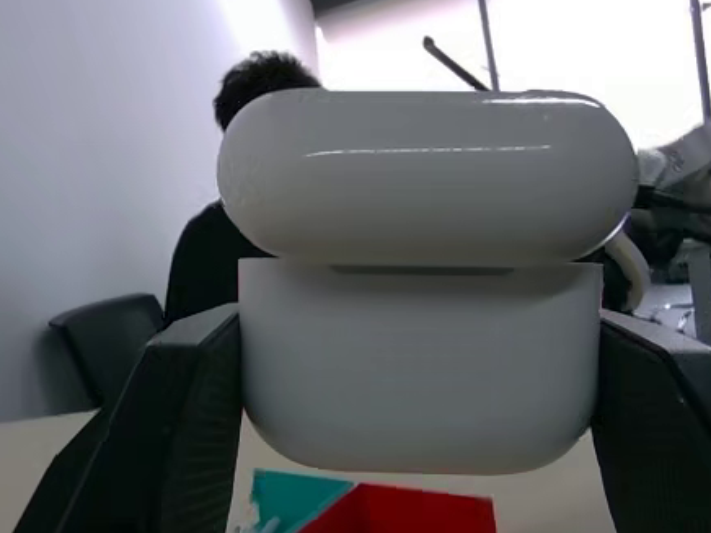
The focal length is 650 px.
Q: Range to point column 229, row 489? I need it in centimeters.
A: Roughly 8.3 cm.
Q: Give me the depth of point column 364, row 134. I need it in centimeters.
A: That's 7.5 cm.
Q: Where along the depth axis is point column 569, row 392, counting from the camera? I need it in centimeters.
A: Maybe 8.4 cm.
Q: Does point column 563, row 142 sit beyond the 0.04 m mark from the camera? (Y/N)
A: Y
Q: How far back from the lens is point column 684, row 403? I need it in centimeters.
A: Close to 6.6 cm.
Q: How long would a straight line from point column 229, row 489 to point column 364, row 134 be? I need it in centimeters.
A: Roughly 4.9 cm.
